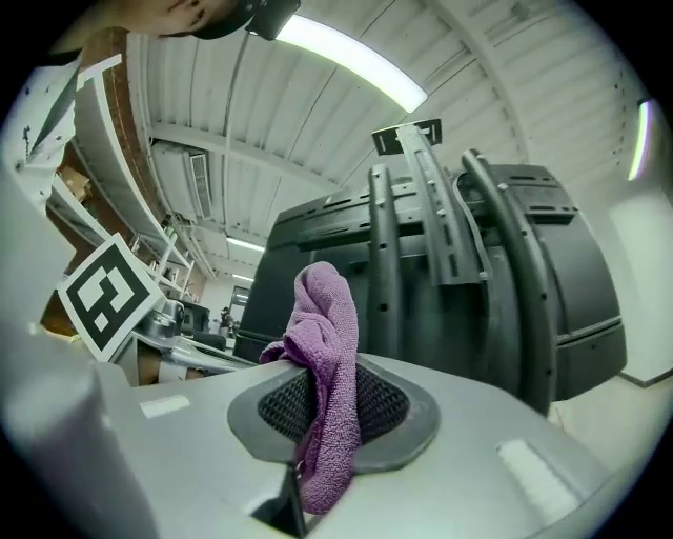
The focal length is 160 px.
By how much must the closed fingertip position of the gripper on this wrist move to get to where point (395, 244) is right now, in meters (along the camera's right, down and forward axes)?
(0.097, -0.092, 0.123)

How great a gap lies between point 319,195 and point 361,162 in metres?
0.741

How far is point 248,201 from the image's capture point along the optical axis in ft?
7.275

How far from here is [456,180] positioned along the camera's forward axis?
268mm

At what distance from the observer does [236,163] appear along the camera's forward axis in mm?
1585

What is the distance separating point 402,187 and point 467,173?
0.490 ft

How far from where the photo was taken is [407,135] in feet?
1.252

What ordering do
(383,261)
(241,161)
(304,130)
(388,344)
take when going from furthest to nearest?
1. (241,161)
2. (304,130)
3. (383,261)
4. (388,344)

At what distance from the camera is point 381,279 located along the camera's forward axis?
0.708 feet

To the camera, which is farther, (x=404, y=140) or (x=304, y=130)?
(x=304, y=130)

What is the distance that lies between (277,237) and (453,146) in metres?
1.958

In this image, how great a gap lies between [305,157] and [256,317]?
1811 millimetres

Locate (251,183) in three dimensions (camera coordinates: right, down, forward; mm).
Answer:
(-1175, -1208, 1898)

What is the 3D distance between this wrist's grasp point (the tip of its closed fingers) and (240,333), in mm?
497

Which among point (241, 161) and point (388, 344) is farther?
point (241, 161)

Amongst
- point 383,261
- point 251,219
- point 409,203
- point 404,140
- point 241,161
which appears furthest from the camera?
point 251,219

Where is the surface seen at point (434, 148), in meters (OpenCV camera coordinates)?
(1.036, -1.278, 1.268)

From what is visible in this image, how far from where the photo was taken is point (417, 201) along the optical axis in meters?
0.287

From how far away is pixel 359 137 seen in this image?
131.0 cm

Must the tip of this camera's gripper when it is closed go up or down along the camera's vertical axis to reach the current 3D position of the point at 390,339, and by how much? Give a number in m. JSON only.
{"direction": "down", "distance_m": 0.033}

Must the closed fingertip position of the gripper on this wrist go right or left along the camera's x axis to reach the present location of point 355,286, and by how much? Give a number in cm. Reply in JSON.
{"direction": "right", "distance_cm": 4.9}

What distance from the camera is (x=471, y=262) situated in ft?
0.667

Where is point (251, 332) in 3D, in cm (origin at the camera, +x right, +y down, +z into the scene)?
(-26.1, 19.1, 44.0)

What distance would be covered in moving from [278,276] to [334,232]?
26.1cm

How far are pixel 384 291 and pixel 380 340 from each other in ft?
0.213

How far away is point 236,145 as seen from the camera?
1273mm

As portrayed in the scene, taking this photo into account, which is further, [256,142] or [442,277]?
[256,142]
